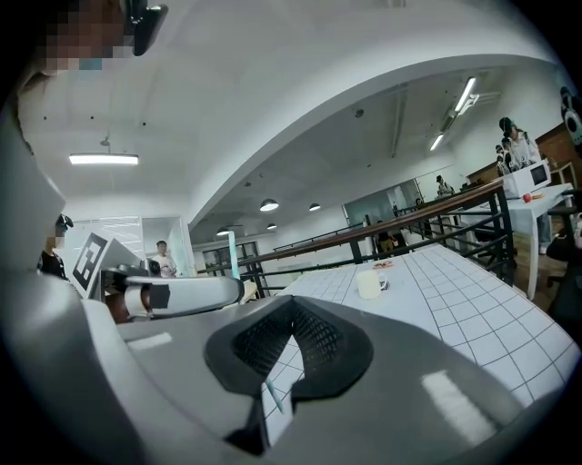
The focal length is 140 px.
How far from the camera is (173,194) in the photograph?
7.233 feet

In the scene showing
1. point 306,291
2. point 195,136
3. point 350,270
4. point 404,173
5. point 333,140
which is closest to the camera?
point 306,291

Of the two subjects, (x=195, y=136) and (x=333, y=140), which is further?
(x=333, y=140)

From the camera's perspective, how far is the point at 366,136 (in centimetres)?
292.4

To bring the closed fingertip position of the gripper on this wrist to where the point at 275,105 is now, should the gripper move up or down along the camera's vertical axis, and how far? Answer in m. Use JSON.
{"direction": "up", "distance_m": 1.337}

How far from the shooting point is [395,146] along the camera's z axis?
10.578 ft

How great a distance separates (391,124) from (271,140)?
11.301 feet

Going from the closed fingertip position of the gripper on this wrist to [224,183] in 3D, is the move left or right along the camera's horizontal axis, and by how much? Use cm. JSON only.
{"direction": "left", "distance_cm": 92.0}

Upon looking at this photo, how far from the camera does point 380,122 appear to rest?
2398mm

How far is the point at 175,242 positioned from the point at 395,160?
21.884 feet

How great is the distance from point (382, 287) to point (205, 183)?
2607 mm

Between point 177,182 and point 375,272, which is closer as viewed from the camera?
point 375,272

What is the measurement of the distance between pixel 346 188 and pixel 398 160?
213.3 cm

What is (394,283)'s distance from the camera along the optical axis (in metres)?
0.458

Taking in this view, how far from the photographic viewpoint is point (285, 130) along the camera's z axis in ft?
3.698

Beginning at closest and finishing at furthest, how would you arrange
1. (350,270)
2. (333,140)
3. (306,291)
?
(306,291) < (350,270) < (333,140)

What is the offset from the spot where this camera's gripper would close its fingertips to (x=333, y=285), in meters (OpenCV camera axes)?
(0.225, 0.235, 0.565)

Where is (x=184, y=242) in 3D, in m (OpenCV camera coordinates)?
(-1.963, 0.225, 2.129)

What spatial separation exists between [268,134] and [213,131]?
50.86 inches

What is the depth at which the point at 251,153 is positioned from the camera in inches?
54.00

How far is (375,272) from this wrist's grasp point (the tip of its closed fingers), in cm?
48.0

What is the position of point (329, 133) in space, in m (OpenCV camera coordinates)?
(0.870, -2.235, 2.685)

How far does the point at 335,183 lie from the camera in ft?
16.401

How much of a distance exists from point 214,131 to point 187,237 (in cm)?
191.8

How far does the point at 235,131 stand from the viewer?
4.844 feet

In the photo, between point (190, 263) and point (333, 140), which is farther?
point (333, 140)

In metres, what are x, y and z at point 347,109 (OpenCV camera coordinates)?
(1.102, -2.380, 2.050)
